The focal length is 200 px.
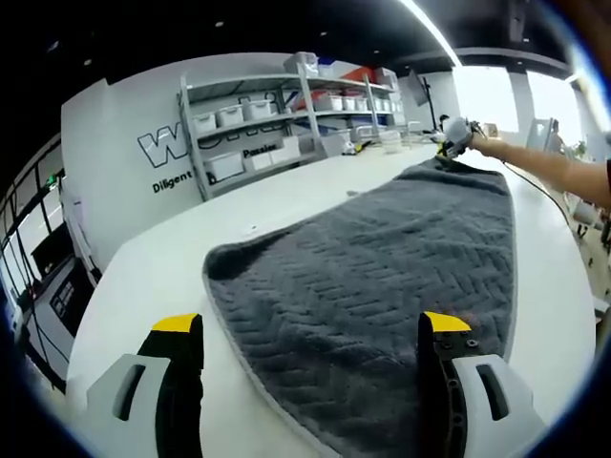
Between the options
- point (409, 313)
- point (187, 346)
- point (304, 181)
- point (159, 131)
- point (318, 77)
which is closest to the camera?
point (187, 346)

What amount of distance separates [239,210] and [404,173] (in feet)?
1.571

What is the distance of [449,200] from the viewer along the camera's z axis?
317mm

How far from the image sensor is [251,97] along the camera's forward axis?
7.877 feet

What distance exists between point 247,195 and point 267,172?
82.60 inches

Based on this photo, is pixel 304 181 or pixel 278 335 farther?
pixel 304 181

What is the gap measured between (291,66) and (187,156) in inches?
76.71

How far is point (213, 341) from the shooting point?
158mm

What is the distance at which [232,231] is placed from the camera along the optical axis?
41.9 cm

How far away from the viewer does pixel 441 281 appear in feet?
0.534

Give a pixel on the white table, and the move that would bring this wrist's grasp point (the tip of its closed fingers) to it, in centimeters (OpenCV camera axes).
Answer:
(143, 277), offset (-34.0, 5.1, 18.0)

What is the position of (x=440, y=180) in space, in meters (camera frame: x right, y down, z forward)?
(0.331, -0.119, 0.422)

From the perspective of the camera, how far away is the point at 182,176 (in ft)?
6.831

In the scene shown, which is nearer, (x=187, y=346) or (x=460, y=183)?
(x=187, y=346)

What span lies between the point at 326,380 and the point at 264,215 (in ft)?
1.312

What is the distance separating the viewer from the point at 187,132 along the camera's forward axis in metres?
1.920

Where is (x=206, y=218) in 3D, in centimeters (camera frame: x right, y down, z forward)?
(-31.6, -2.8, 56.8)

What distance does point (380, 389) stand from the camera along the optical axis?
9.3 cm
